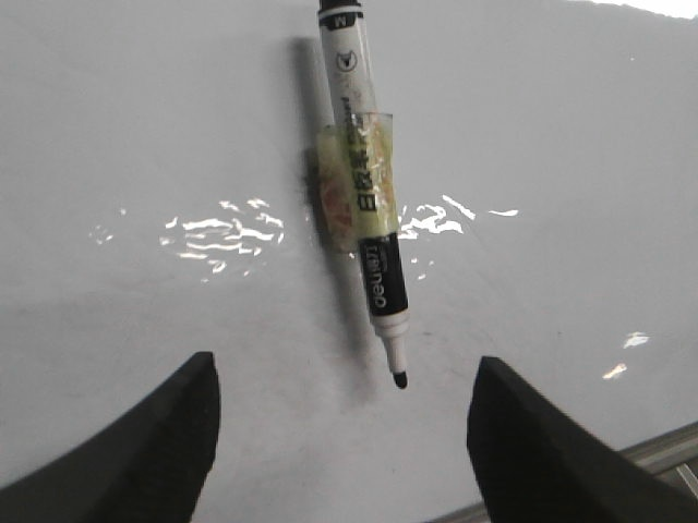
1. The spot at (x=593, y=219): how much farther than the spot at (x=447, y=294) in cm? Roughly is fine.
About 4 centimeters.
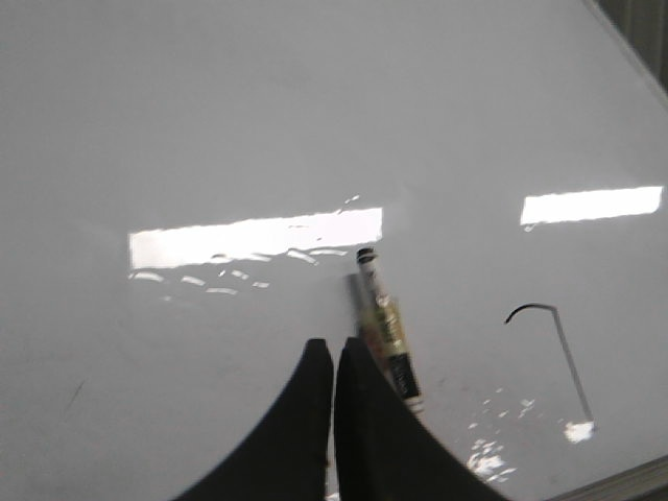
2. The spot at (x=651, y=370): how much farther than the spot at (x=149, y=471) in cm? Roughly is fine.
About 15 centimeters.
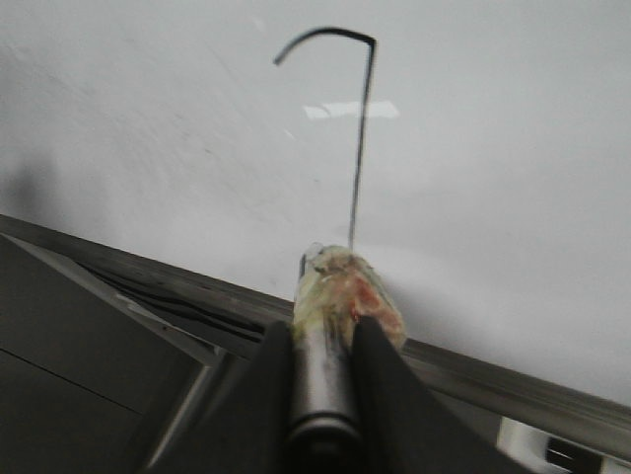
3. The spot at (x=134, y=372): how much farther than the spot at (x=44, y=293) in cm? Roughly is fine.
About 23 centimeters.
